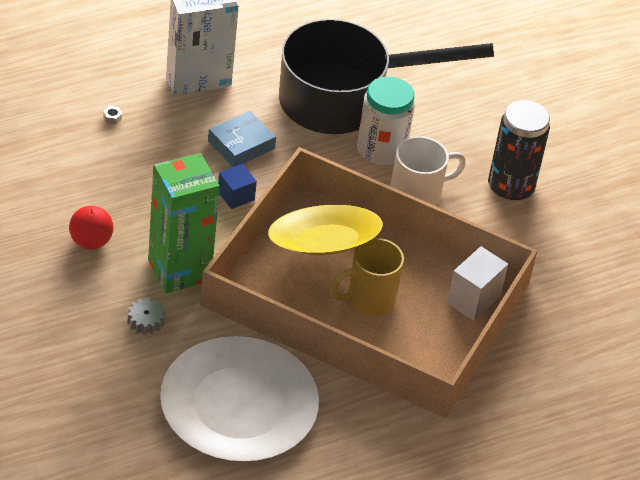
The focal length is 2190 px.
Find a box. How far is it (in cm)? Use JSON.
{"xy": [201, 45], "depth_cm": 343.7}
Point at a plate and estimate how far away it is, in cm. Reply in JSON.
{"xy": [239, 398], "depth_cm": 309.2}
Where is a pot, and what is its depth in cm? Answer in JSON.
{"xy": [344, 71], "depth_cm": 357.1}
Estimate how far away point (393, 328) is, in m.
3.209
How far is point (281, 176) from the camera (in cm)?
329.9
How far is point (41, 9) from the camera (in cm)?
360.8
